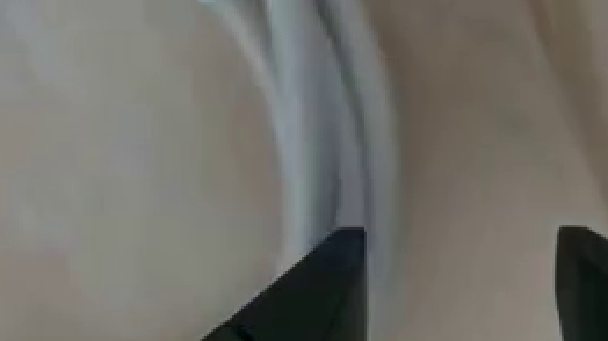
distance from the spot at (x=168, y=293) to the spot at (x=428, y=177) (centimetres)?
5.4 centimeters.
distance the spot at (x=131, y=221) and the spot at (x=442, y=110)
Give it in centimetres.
6.0 centimeters.
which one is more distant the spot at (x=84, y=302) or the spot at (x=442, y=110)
The spot at (x=84, y=302).
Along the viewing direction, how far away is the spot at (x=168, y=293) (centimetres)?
14.5 centimeters.
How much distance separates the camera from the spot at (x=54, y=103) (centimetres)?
13.5 centimeters.
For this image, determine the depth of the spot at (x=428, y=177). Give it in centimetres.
12.9 centimeters.
